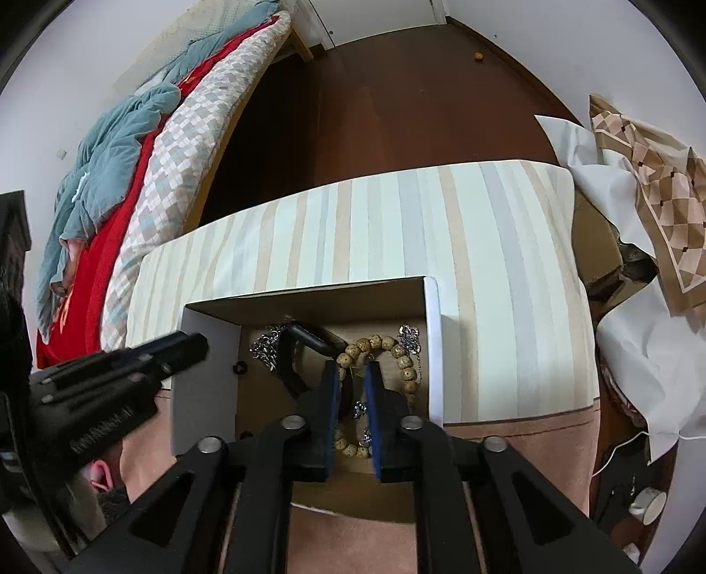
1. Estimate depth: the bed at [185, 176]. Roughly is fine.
43 centimetres
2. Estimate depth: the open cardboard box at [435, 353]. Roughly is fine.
11 centimetres
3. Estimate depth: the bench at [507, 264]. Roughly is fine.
18 centimetres
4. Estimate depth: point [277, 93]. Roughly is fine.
129 centimetres
